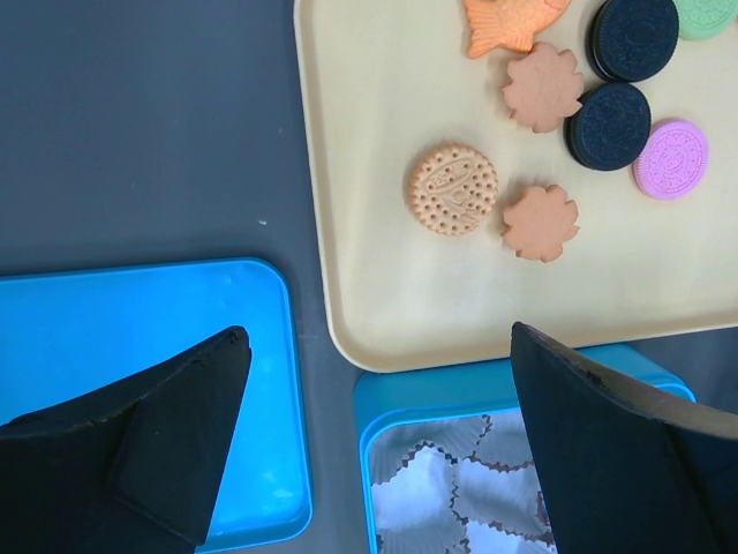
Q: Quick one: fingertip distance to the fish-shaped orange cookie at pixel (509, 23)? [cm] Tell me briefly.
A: roughly 17.6 cm
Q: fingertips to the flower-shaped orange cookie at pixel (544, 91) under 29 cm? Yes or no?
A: Yes.
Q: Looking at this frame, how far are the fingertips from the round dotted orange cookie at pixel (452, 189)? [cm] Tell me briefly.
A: The gap is 12.1 cm.
